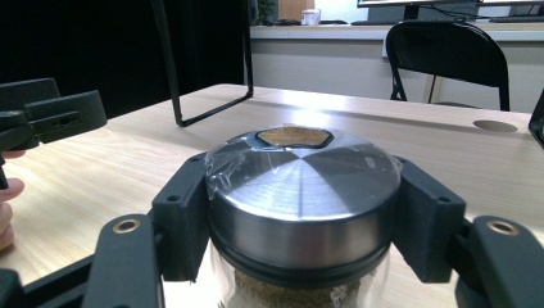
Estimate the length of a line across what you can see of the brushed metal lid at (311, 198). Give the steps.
Real size ~ 5.0 cm
Opposite edges: (211, 198), (394, 198)
Size in the image = 394 - 211 = 183 px
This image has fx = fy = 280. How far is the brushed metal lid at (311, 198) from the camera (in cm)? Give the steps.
Depth = focal length * real size / size in the image = 280 * 5.0 / 183 = 7.7 cm
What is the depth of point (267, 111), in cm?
55.9
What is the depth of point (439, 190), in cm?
7.6
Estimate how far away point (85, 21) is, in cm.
115.7
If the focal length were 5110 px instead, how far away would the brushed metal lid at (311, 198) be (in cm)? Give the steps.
Depth = focal length * real size / size in the image = 5110 * 5.0 / 183 = 139.6 cm
